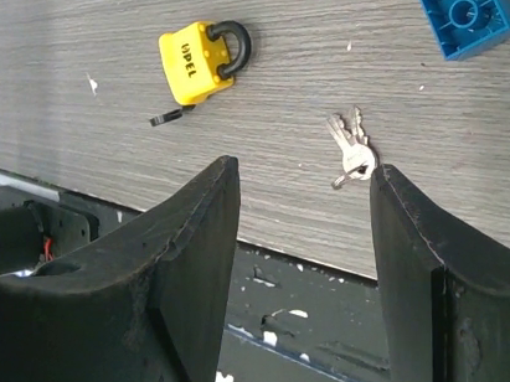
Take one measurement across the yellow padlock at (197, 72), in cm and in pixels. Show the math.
Real span: about 4.6 cm
Opposite edges: (181, 30), (207, 97)
Span in pixels = sqrt((207 - 181)^2 + (97 - 30)^2) = 72 px
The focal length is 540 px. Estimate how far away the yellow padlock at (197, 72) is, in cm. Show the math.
Depth = focal length * real span / span in pixels = 540 * 4.6 / 72 = 34.5 cm
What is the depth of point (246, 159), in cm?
35.3
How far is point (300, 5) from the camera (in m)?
0.318
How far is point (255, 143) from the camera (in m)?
0.348
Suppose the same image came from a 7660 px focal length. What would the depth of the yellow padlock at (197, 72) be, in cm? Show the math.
Depth = focal length * real span / span in pixels = 7660 * 4.6 / 72 = 489.4 cm
